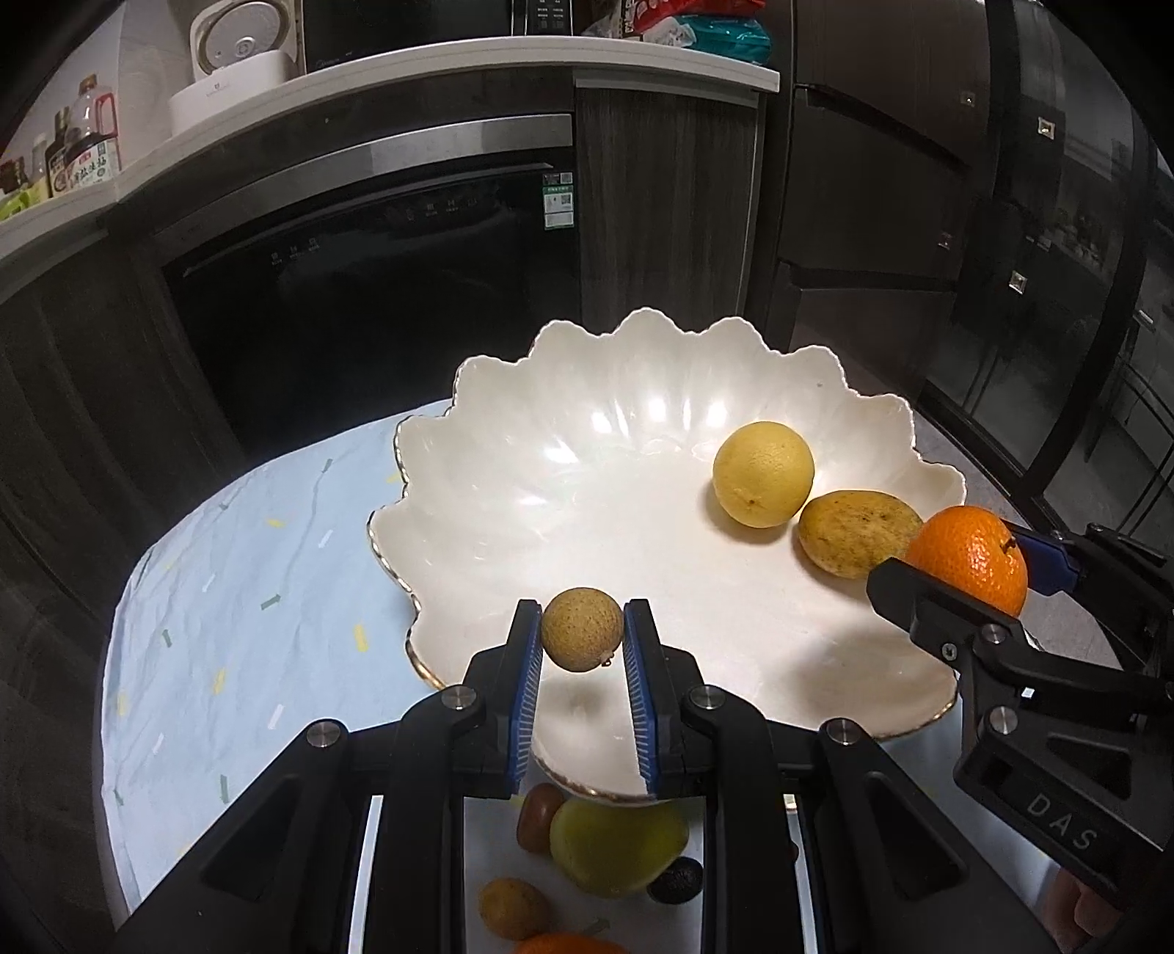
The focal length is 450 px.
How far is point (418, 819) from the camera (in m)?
0.048
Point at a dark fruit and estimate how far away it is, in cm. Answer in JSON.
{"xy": [687, 879], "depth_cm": 12.1}
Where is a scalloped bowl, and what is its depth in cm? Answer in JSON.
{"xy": [564, 468], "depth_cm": 27.0}
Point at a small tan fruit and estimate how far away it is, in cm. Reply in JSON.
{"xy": [580, 621], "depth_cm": 10.9}
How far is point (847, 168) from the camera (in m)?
0.510
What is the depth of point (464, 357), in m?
0.656
